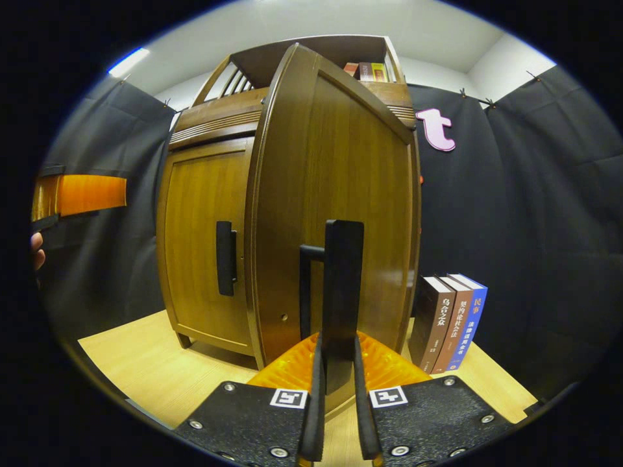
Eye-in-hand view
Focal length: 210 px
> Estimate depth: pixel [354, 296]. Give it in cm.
roughly 12.0 cm
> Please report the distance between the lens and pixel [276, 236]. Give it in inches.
roughly 5.8 in
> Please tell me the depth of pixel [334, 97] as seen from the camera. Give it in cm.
roughly 18.1 cm
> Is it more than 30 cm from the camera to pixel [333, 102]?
no
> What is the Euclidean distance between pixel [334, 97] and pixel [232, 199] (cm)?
roughly 27.7 cm
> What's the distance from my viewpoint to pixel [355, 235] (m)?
roughly 0.120 m
